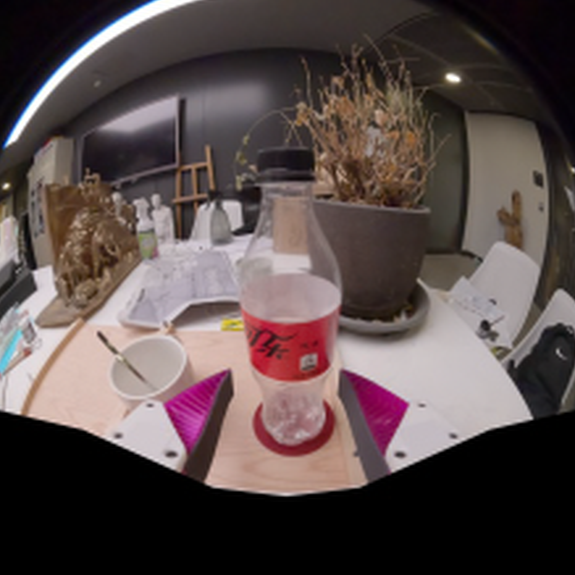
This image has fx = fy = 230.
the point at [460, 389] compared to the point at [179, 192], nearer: point at [460, 389]
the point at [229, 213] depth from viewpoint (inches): 63.2
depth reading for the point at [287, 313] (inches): 4.7
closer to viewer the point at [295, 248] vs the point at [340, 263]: point at [295, 248]
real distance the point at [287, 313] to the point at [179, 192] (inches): 95.1
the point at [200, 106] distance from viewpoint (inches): 65.2
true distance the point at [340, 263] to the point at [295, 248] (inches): 9.3
